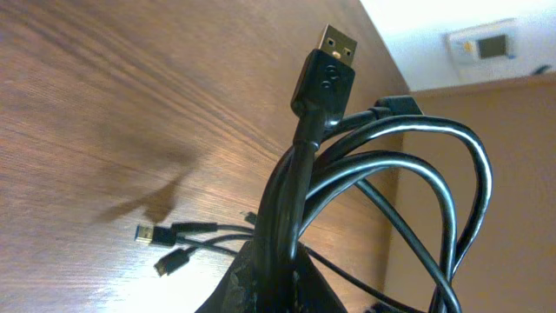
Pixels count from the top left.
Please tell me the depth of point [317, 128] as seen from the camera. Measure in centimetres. Around 8.9 cm
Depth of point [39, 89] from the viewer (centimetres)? Around 20.7 cm
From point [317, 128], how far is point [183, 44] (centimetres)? Around 26.0 cm
